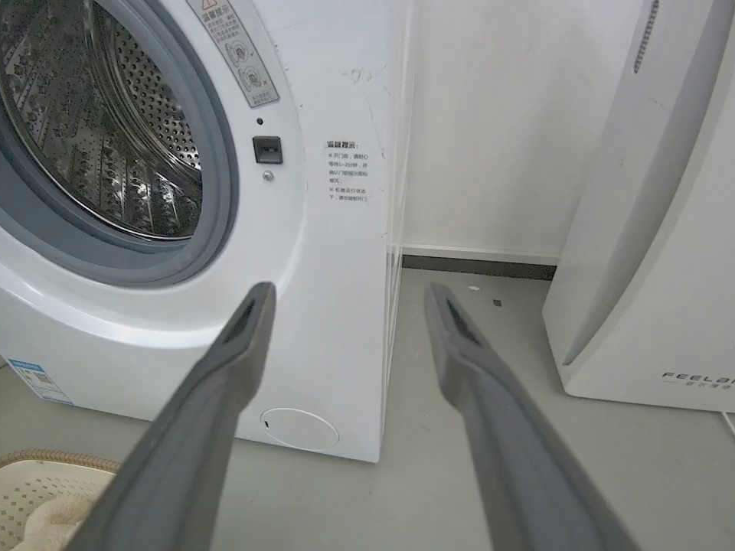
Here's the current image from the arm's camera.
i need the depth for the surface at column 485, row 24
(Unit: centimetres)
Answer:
around 63.5 centimetres
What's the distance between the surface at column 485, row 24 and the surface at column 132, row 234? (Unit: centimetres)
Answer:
around 65.2 centimetres
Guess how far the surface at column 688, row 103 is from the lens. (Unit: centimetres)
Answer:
around 39.9 centimetres
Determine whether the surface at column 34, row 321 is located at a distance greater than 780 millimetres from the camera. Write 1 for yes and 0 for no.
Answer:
0
